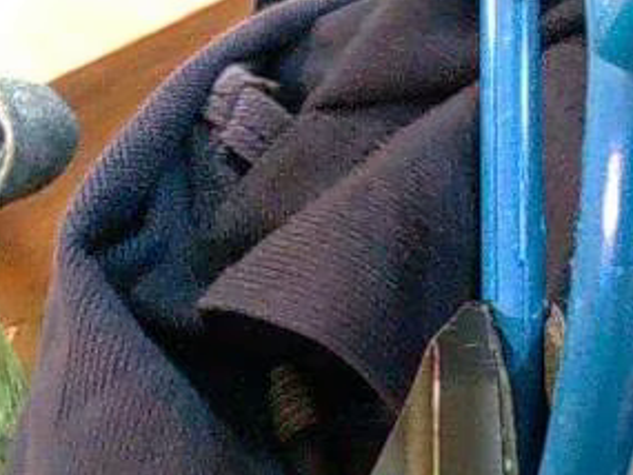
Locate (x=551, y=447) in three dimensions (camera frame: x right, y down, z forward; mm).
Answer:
(17, 16, 66)

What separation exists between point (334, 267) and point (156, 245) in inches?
2.15

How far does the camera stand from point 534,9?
0.105 meters

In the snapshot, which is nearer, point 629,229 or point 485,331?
point 629,229

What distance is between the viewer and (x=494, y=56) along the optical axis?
10.6cm

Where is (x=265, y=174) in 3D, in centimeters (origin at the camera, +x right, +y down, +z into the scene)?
(-0.9, -1.1, 15.6)

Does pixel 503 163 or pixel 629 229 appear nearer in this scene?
pixel 629 229

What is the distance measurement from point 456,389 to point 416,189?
44mm

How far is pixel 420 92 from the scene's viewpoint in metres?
0.150

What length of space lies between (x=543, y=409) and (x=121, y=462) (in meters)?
0.065

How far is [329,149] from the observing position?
0.151 m

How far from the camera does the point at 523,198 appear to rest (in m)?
0.100

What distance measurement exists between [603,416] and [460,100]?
2.77 inches

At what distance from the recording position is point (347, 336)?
11.3cm

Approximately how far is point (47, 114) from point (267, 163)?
0.630 feet

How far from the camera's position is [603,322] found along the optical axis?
2.33 inches

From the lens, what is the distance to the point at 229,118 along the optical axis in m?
0.170

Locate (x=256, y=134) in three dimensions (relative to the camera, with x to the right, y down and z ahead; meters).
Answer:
(-0.011, -0.019, 0.165)

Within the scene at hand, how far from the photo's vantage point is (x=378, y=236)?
4.69 inches
